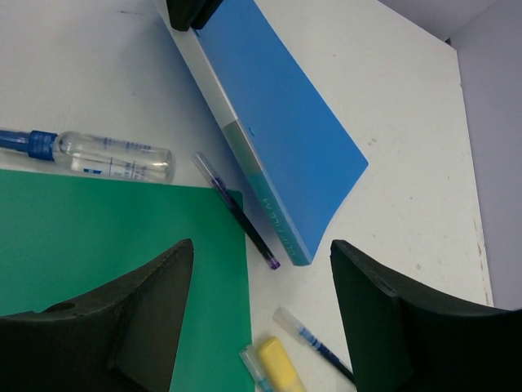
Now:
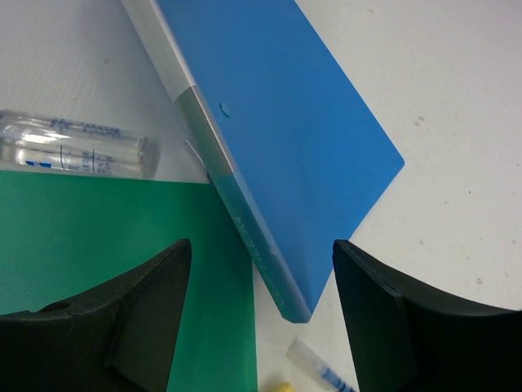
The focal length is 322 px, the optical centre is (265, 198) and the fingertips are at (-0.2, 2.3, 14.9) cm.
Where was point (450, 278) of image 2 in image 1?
[397, 264]
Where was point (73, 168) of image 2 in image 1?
[117, 174]
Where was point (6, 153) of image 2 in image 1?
[67, 163]
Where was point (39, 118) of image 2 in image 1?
[94, 137]
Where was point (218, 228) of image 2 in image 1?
[218, 222]
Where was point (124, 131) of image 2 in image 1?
[154, 147]
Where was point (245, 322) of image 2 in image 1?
[241, 294]
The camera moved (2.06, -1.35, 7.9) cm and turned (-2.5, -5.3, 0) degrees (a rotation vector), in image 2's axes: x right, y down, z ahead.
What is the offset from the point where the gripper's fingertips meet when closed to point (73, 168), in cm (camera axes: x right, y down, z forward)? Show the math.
Match in image 1: (117, 174)
Lens distortion: small
With the camera's turn undone = (117, 174) rotated by (2.5, 5.3, 0) degrees = (151, 161)
Disparity in x = 151 - 73 = 78 px
Pixels from centre = 151 - 265 = -114 px
Depth = (focal length × move right - pixels from centre × move ahead) / disparity = (322 × 2.06 - (-114) × 7.9) / 78 = (663.32 - (-900.6)) / 78 = 1563.92 / 78 = 20.1 cm
Right of the camera = (x - centre x) × depth / focal length = (73 - 265) × 20.1 / 322 = -12.0 cm
Down from the camera = (y - centre y) × depth / focal length = (168 - 198) × 20.1 / 322 = -1.9 cm
From the fingertips = (right, down, depth) - fingertips = (-12.0, -1.9, 20.1) - (-0.2, 2.3, 14.9) = (-11.8, -4.2, 5.2) cm
If I closed now, would that point be between the fingertips? no
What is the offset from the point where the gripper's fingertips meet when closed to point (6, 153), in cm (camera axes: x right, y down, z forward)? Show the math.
Match in image 1: (67, 163)
Lens distortion: small
With the camera's turn undone = (67, 163) rotated by (2.5, 5.3, 0) degrees = (105, 151)
Disparity in x = 105 - 6 = 99 px
Pixels from centre = 105 - 265 = -160 px
Depth = (focal length × move right - pixels from centre × move ahead) / disparity = (322 × 2.06 - (-160) × 7.9) / 99 = (663.32 - (-1264)) / 99 = 1927.32 / 99 = 19.5 cm
Right of the camera ≈ -15.9 cm
Down from the camera ≈ -2.7 cm
From the fingertips = (right, down, depth) - fingertips = (-15.9, -2.7, 19.5) - (-0.2, 2.3, 14.9) = (-15.7, -5.0, 4.6) cm
If I closed now, would that point be between the fingertips? no
